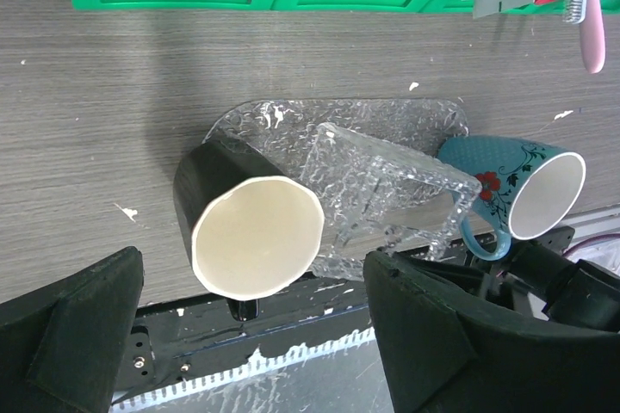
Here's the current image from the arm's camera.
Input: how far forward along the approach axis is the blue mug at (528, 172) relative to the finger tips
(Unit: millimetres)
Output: 128 mm
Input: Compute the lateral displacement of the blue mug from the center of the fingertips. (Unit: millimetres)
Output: right: 217 mm
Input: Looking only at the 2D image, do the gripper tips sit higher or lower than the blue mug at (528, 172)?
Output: lower
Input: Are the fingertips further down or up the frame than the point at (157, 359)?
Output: up
